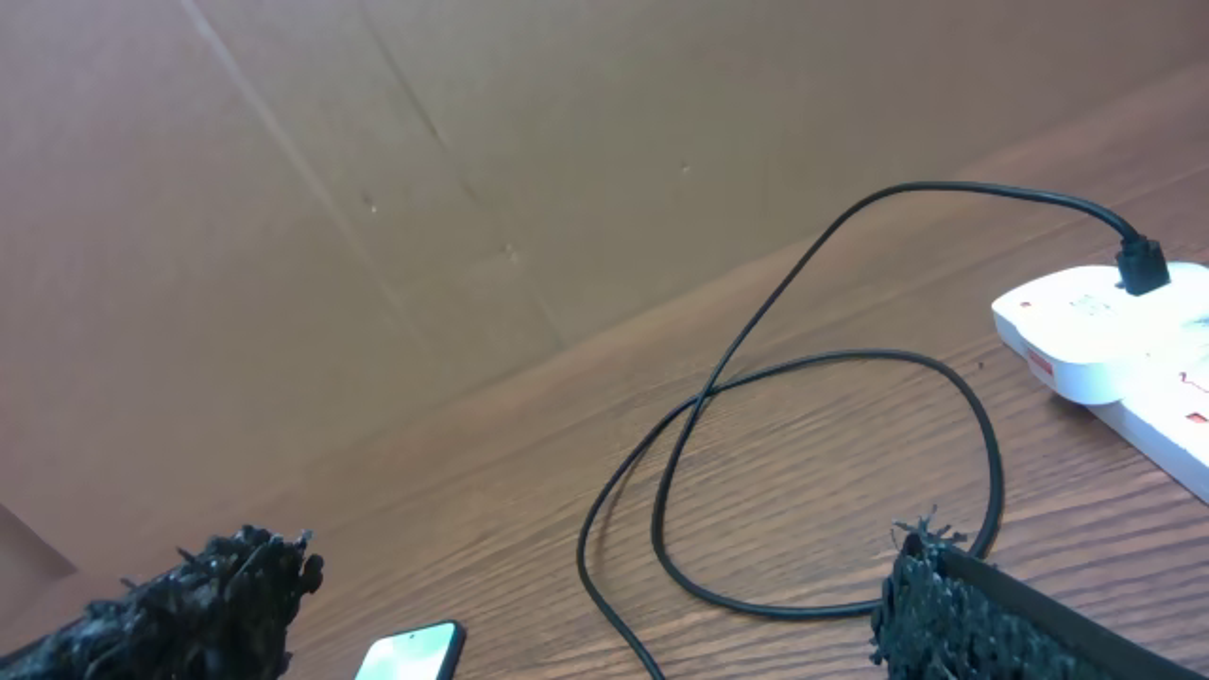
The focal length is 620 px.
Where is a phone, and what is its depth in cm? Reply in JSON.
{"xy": [429, 641], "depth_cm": 37.5}
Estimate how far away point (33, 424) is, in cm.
77.2
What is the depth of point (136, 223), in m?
0.64
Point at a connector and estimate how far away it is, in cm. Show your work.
Position in the image: (1140, 257)
Opposite edges: (1133, 239), (1150, 290)
Size in pixels = √((1150 - 1133)² + (290 - 239)²) = 54 px
True size ≈ 2.3 cm
Distance = focal length × true size / size in pixels = 620 × 2.3 / 54 = 26.4 cm
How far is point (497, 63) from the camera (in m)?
0.55
